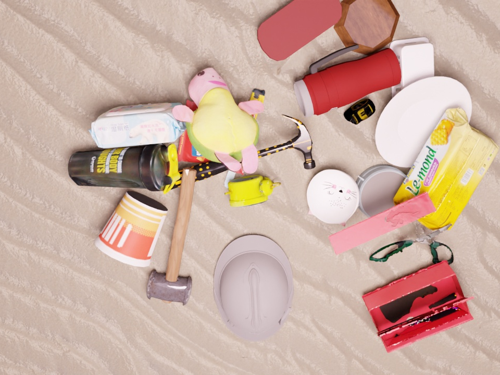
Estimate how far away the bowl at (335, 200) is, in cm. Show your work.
Edges: (332, 169), (333, 224)
Physical span across the view ≈ 11.7 cm
Apparent span = √((333 - 332)² + (224 - 169)²) = 55 px
Focal length ≈ 480 px
Distance from the camera = focal length · physical span / apparent span = 480 · 11.7 / 55 = 102.1 cm
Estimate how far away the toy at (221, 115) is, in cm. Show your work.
Edges: (173, 108), (258, 166)
Physical span across the view ≈ 19.6 cm
Apparent span = √((258 - 173)² + (166 - 108)²) = 103 px
Distance from the camera = focal length · physical span / apparent span = 480 · 19.6 / 103 = 91.3 cm
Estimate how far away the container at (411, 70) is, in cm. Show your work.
Edges: (393, 41), (393, 96)
Physical span across the view ≈ 11.3 cm
Apparent span = 96 - 41 = 55 px
Distance from the camera = focal length · physical span / apparent span = 480 · 11.3 / 55 = 98.6 cm
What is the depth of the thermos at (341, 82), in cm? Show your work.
Edges: (297, 100), (399, 62)
Physical span across the view ≈ 21.7 cm
Apparent span = √((399 - 297)² + (100 - 62)²) = 109 px
Distance from the camera = focal length · physical span / apparent span = 480 · 21.7 / 109 = 95.6 cm
